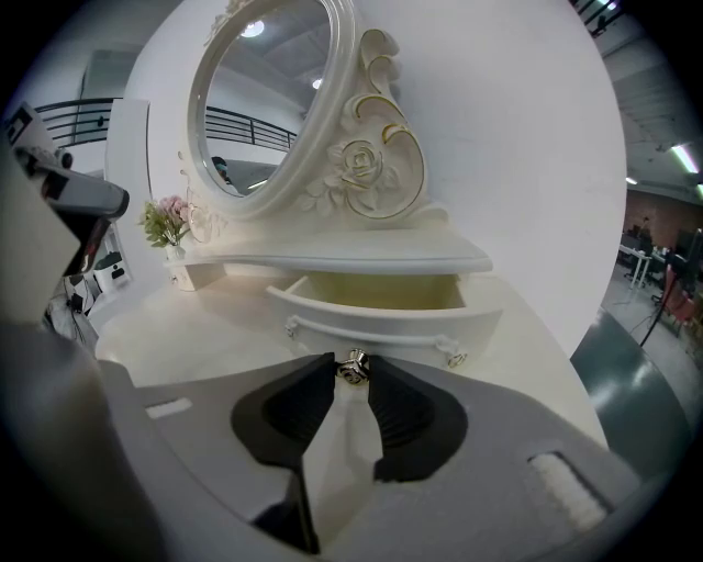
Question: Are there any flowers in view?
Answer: Yes, there are pink flowers with green leaves on the left.

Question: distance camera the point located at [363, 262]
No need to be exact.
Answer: roughly 129 millimetres

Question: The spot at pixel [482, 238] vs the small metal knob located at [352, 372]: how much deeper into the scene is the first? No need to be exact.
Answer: roughly 130 millimetres

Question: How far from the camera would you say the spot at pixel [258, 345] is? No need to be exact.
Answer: roughly 165 millimetres

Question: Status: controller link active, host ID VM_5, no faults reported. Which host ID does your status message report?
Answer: The status message reports host ID VM_5.

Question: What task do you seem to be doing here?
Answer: Opening or closing a vanity drawer.

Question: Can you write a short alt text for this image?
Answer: A fisheye view of a gripper in front of an ornate white vanity with an oval mirror.

